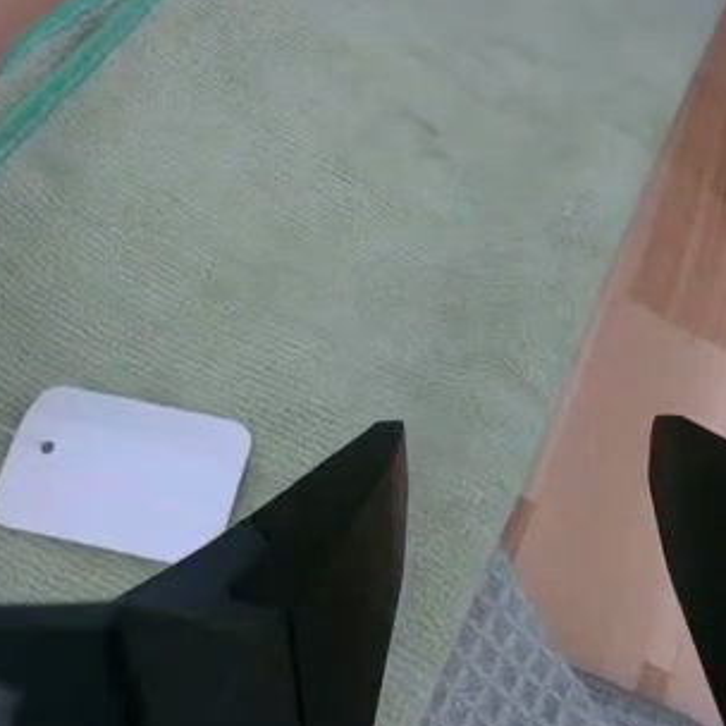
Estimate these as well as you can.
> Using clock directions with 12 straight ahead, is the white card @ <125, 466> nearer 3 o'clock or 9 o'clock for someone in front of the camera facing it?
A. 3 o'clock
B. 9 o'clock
A
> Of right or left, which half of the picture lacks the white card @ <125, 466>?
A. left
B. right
B
